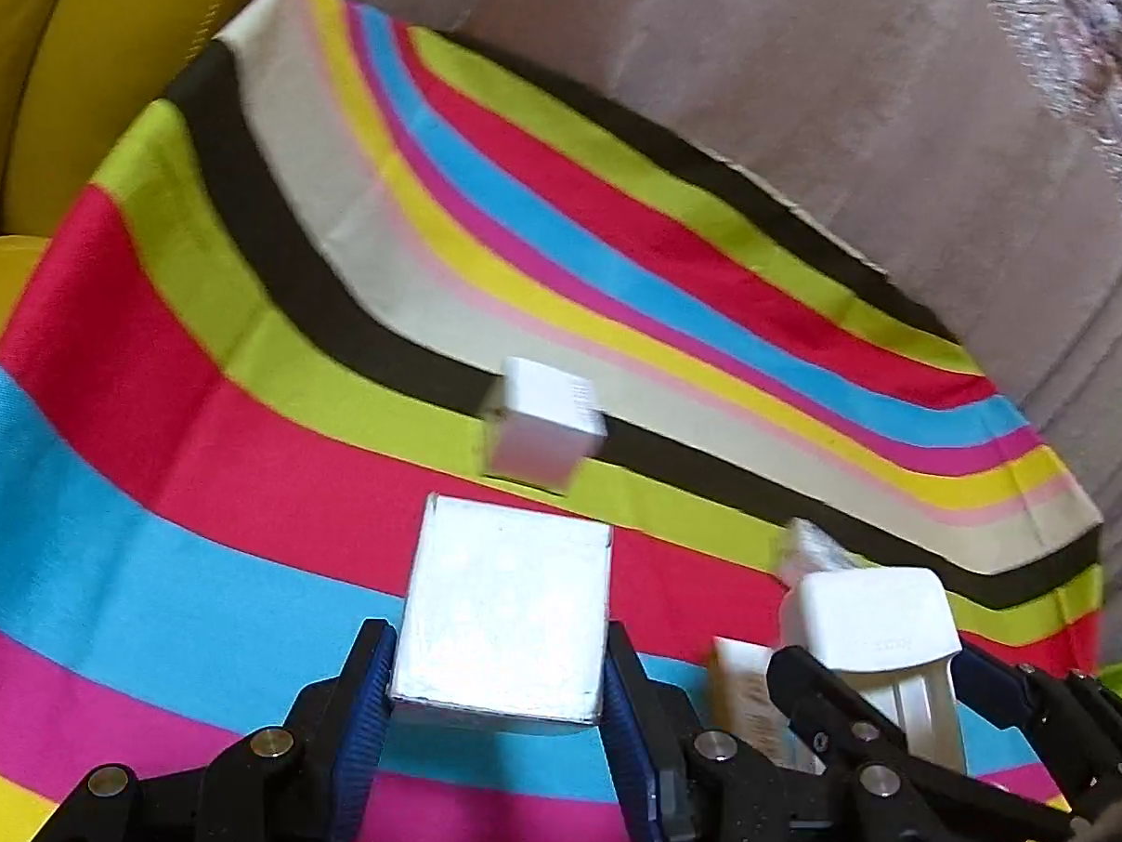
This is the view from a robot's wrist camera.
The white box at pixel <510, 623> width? Close to 3.9 centimeters.
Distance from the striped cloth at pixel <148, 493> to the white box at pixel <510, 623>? I get 14.4 centimeters.
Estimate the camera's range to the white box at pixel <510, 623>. 10.5 centimeters.
